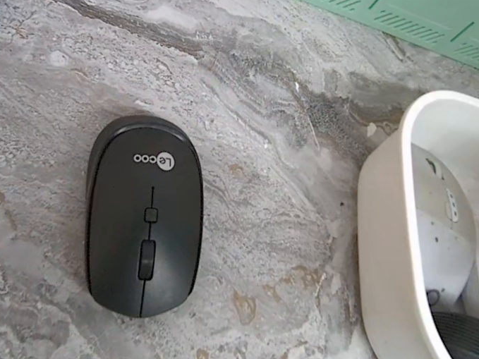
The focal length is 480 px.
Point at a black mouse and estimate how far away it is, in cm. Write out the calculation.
Position in the image: (142, 185)
Edges: (86, 216), (202, 216)
Span in the image = 202 - 86 = 116 px
Actual span ~ 5.5 cm
Distance = focal length * actual span / span in the image = 480 * 5.5 / 116 = 22.8 cm
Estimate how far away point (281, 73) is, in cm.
33.0
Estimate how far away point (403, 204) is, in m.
0.238
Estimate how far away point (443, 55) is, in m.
0.400
